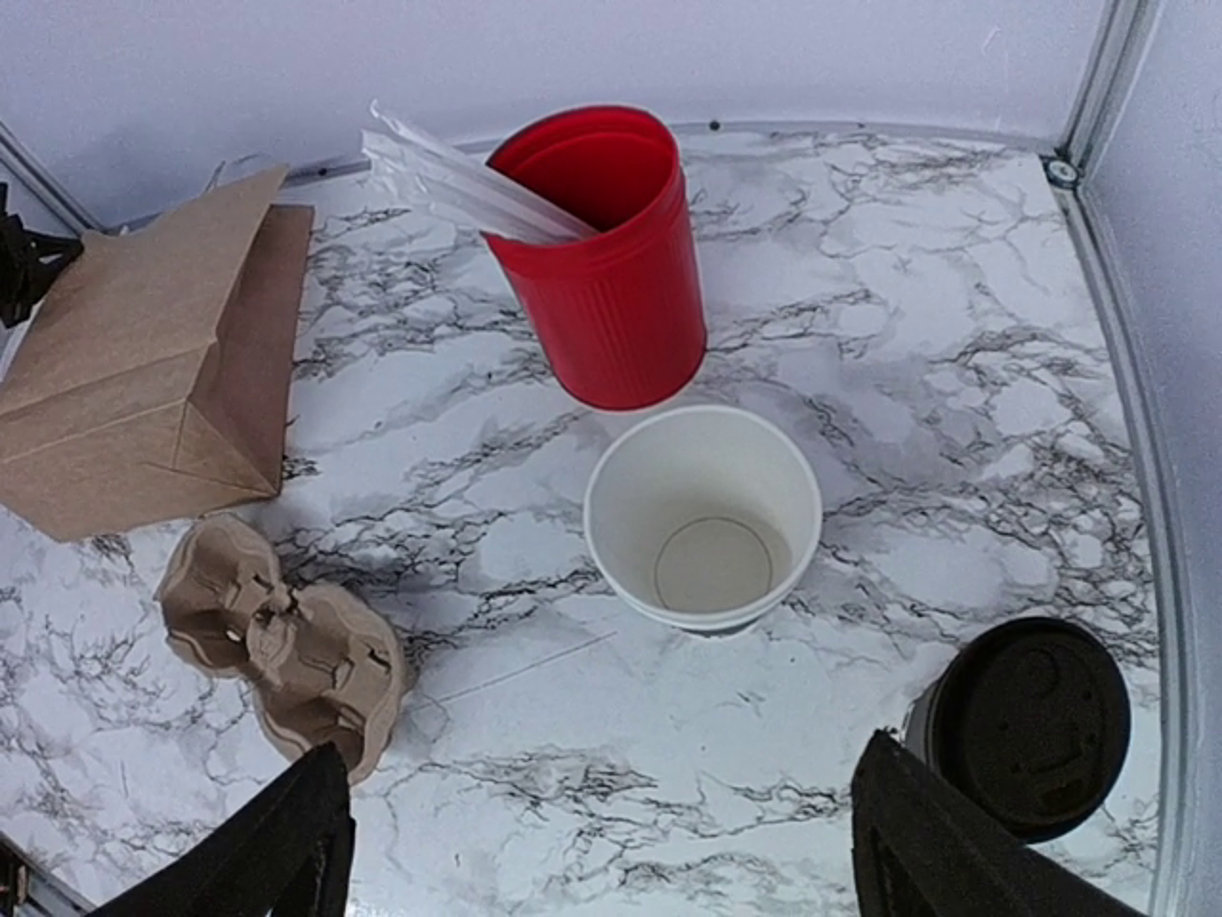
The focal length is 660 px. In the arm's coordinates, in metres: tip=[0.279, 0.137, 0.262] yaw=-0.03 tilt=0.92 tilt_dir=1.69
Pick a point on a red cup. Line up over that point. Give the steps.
Red cup: at (613, 306)
Where the gripper would land: (695, 760)
Error right in the image ≈ -0.019 m
Error up in the image ≈ 0.211 m
Image right, in the arm's axes = (cos(yaw), sin(yaw)) = (cos(-0.03), sin(-0.03)) = (1.000, -0.030)
Image up, in the arm's axes = (-sin(yaw), cos(yaw)) = (0.030, 1.000)
Move = error right × image right + error up × image up = -0.019 × (1.000, -0.030) + 0.211 × (0.030, 1.000) = (-0.013, 0.212) m
New position = tip + move = (0.279, 0.137) + (-0.013, 0.212) = (0.266, 0.349) m
Length of the move = √((-0.013)² + 0.212²) = 0.212 m
Lined up already (within 0.02 m)? 0.212 ≥ 0.02, so no
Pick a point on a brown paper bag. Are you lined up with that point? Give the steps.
Brown paper bag: at (146, 386)
Where the gripper would land: (695, 760)
Error right in the image ≈ -0.332 m
Error up in the image ≈ 0.210 m
Image right, in the arm's axes = (cos(yaw), sin(yaw)) = (cos(-0.03), sin(-0.03)) = (1.000, -0.030)
Image up, in the arm's axes = (-sin(yaw), cos(yaw)) = (0.030, 1.000)
Move = error right × image right + error up × image up = -0.332 × (1.000, -0.030) + 0.210 × (0.030, 1.000) = (-0.326, 0.220) m
New position = tip + move = (0.279, 0.137) + (-0.326, 0.220) = (-0.047, 0.357) m
Length of the move = √((-0.326)² + 0.220²) = 0.393 m
Lined up (within 0.02 m)? 0.393 ≥ 0.02, so no
